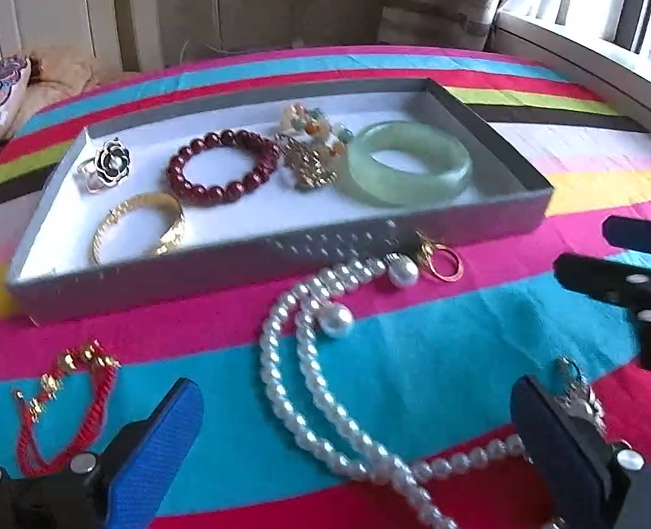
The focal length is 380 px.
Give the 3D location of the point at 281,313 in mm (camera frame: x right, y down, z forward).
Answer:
(-18, 20, 161)

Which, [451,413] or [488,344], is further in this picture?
[488,344]

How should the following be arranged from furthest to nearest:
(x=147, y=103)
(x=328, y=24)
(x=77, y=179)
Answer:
(x=328, y=24) > (x=147, y=103) > (x=77, y=179)

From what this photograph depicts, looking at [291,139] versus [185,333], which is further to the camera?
[291,139]

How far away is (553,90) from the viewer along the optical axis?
40.9 cm

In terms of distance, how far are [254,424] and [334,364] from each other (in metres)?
0.040

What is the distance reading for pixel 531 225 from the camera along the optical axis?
19.9 centimetres

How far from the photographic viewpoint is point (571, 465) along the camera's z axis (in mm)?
64

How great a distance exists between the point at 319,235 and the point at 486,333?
0.085m

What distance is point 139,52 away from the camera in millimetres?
875

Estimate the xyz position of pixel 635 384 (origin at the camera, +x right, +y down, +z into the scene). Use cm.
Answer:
(14.7, 5.7, 13.2)

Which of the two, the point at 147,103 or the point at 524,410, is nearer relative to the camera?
the point at 524,410

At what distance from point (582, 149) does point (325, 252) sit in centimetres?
28.7

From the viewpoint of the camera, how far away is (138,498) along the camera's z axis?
0.221 ft

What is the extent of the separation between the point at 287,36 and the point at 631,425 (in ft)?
3.849

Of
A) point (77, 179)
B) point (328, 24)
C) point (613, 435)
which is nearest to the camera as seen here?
point (613, 435)

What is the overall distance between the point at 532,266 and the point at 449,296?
57 millimetres

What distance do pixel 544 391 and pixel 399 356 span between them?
0.231ft

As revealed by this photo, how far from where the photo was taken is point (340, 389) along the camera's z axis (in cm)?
14.2

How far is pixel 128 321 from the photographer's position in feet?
0.535

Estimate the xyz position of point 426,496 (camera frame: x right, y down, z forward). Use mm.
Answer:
(33, 78, 109)

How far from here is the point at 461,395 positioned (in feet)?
0.452

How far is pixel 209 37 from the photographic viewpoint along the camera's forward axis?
918mm
